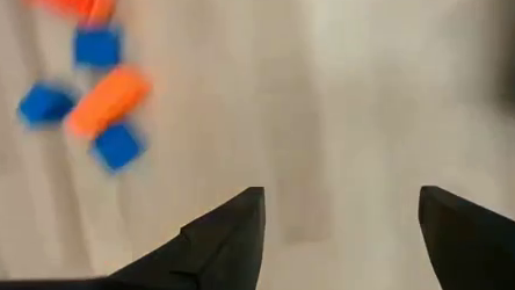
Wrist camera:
**If the gripper must move toward the blue brick near (46, 104), should it shift right or left in this view?
A. left
B. right**
A

**With the least rotation, the arm should get the blue block near (118, 147) off the edge of the image. Should the camera yaw left or right?
A. left
B. right**
B

**Assuming x increases rightward, does the blue brick near (46, 104) have a smaller x-coordinate than the image's centre pixel?
A. yes
B. no**
A

